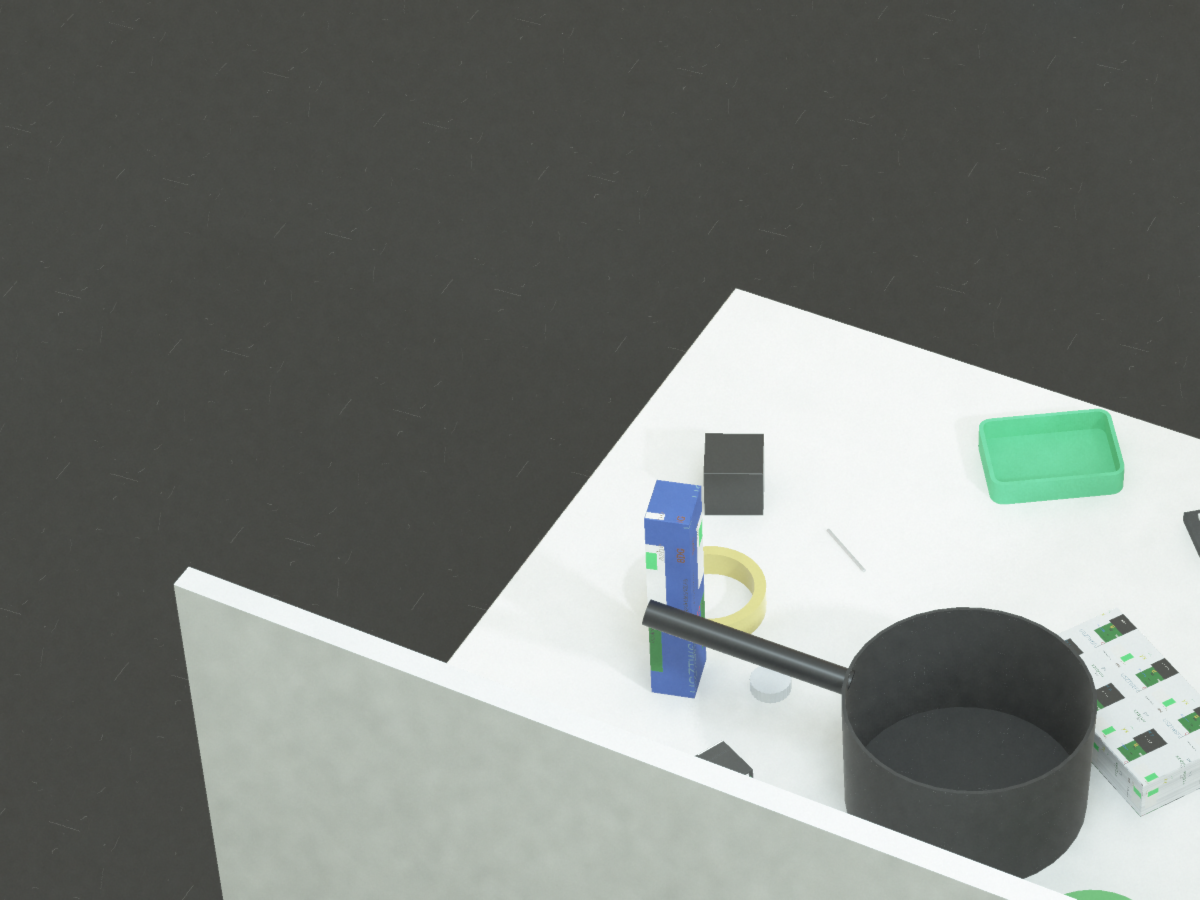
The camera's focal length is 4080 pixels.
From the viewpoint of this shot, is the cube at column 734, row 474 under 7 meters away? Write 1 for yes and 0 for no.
1

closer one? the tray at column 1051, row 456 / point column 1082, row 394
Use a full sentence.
Out of the tray at column 1051, row 456 and point column 1082, row 394, closest to the camera is the tray at column 1051, row 456.

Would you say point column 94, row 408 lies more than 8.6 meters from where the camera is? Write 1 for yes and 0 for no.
0

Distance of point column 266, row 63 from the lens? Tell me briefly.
Point column 266, row 63 sits 5.06 meters from the camera.

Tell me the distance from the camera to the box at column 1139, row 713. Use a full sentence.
By my estimate, the box at column 1139, row 713 is 3.28 meters from the camera.

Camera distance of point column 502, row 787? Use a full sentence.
The distance from the camera to point column 502, row 787 is 2.90 meters.

